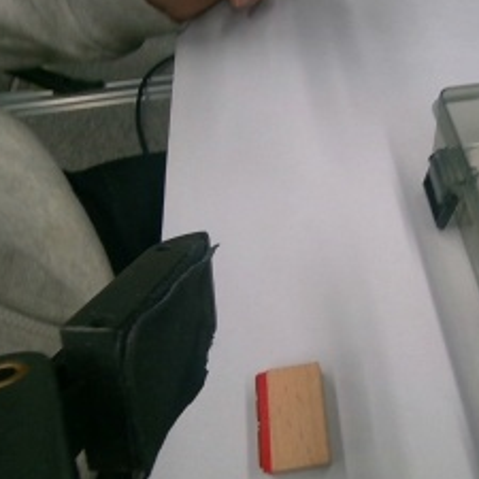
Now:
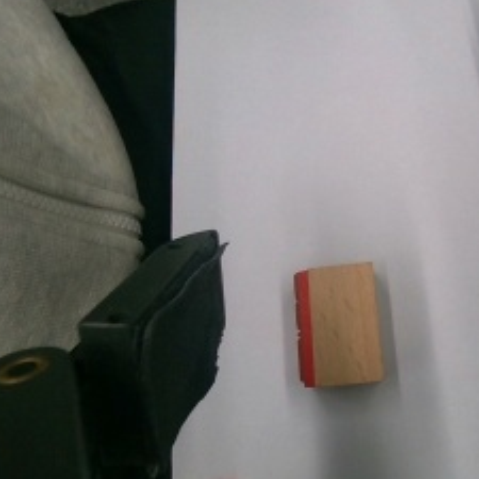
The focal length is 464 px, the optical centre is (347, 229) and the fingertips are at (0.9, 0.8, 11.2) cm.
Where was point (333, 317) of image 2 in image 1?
[286, 410]
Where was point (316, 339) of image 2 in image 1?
[273, 429]
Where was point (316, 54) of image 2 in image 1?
[273, 197]
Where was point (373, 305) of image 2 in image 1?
[320, 398]
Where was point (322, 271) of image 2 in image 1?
[278, 371]
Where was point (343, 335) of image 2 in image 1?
[295, 424]
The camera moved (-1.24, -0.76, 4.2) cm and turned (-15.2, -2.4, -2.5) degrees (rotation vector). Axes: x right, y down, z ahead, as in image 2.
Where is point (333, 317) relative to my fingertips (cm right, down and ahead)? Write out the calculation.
Same point in image 1: (286, 410)
Lens distortion: small
Corrected for the turn = (286, 410) rotated by (15.2, 2.4, 2.5) degrees = (304, 276)
Disparity in y = 276 - 317 = -41 px
Pixels from centre = 276 - 229 = 47 px
Depth = (focal length * move down - pixels from centre * move ahead) / disparity = (464 * (-0.76) - 47 * 4.2) / (-41) = (-352.64 - 197.4) / (-41) = -550.04 / (-41) = 13.4 cm
Right of the camera = (x - centre x) * depth / focal length = (333 - 347) * 13.4 / 464 = -0.4 cm
Down from the camera = (y - centre y) * depth / focal length = (317 - 229) * 13.4 / 464 = 2.5 cm
From the fingertips = (right, down, depth) - fingertips = (-0.4, 2.5, 13.4) - (0.9, 0.8, 11.2) = (-1.3, 1.7, 2.2) cm
Between the fingers? no
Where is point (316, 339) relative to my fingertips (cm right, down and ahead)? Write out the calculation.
Same point in image 1: (273, 429)
Lens distortion: small
Corrected for the turn = (273, 429) rotated by (15.2, 2.4, 2.5) degrees = (292, 292)
Disparity in y = 292 - 339 = -47 px
Pixels from centre = 292 - 229 = 63 px
Depth = (focal length * move down - pixels from centre * move ahead) / disparity = (464 * (-0.76) - 63 * 4.2) / (-47) = (-352.64 - 264.6) / (-47) = -617.24 / (-47) = 13.1 cm
Right of the camera = (x - centre x) * depth / focal length = (316 - 347) * 13.1 / 464 = -0.9 cm
Down from the camera = (y - centre y) * depth / focal length = (339 - 229) * 13.1 / 464 = 3.1 cm
From the fingertips = (right, down, depth) - fingertips = (-0.9, 3.1, 13.1) - (0.9, 0.8, 11.2) = (-1.8, 2.3, 1.9) cm
Between the fingers? no
